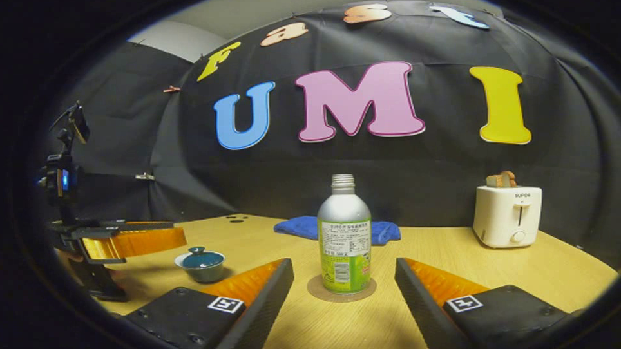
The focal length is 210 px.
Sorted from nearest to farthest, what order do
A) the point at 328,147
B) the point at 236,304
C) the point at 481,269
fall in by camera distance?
the point at 236,304 → the point at 481,269 → the point at 328,147

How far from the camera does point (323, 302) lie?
0.231m

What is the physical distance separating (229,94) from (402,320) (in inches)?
35.34

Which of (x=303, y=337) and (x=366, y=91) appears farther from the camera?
(x=366, y=91)

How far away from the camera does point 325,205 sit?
0.255m

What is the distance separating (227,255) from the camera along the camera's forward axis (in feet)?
1.372

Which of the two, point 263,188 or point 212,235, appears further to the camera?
point 263,188

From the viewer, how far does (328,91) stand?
1.826ft

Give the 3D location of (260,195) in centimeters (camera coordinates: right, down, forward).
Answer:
(-18.4, 8.4, 72.6)

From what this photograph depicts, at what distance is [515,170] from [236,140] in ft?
2.958

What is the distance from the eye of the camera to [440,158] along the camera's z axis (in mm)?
456

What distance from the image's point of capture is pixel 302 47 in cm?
58.3

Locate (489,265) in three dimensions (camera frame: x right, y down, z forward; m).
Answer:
(0.303, 0.178, 0.215)

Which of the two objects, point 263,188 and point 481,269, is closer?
point 481,269

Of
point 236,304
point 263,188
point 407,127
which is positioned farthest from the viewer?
point 263,188

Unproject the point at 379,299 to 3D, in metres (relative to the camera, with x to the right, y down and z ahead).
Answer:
(0.087, 0.196, 0.219)

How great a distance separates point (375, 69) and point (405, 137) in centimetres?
24.6

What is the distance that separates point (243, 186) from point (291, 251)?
40.2 centimetres

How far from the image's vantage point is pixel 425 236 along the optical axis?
43.3cm

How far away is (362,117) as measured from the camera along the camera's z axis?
529mm

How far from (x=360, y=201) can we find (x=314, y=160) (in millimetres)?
374

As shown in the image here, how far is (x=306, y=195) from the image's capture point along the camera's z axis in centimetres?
65.0

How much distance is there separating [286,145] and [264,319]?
593mm
